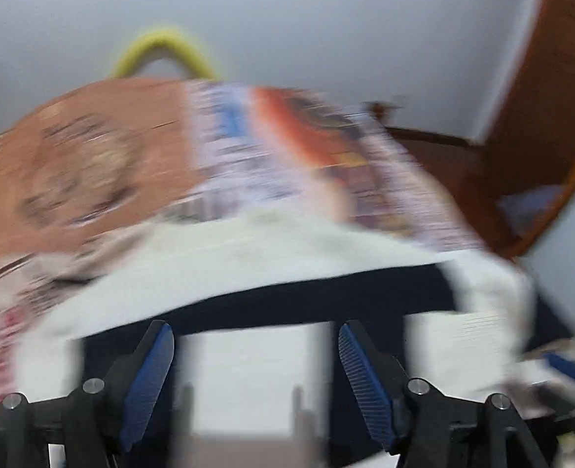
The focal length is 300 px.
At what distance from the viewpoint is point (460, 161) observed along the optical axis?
183.8 cm

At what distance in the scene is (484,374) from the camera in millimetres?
224

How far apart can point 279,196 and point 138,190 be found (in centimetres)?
19.3

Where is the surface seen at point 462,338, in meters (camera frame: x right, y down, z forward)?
(0.170, 0.096, 0.242)

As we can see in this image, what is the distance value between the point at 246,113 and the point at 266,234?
0.311 meters

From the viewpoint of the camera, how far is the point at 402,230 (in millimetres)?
346

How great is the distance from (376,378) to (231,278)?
20.5 centimetres

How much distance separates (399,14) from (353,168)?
4.154ft

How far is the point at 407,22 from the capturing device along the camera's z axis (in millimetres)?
1180

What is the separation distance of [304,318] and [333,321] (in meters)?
0.025

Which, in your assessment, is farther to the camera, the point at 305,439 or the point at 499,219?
the point at 499,219

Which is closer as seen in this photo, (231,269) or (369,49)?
(231,269)

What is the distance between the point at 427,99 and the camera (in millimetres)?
1611

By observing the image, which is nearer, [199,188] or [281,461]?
[281,461]

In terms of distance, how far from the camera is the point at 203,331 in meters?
0.220

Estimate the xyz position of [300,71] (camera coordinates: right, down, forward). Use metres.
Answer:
(0.077, -0.767, 1.292)

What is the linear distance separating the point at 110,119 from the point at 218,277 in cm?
37.4

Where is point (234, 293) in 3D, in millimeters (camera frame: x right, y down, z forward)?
(-45, 51, 254)

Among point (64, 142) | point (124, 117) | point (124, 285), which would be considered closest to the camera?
point (124, 285)

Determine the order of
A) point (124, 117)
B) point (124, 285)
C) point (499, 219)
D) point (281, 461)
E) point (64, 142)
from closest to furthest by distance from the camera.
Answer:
point (281, 461) → point (124, 285) → point (64, 142) → point (124, 117) → point (499, 219)

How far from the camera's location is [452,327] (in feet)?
0.817

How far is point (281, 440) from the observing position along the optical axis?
177mm

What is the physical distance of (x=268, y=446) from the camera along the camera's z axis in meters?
0.173
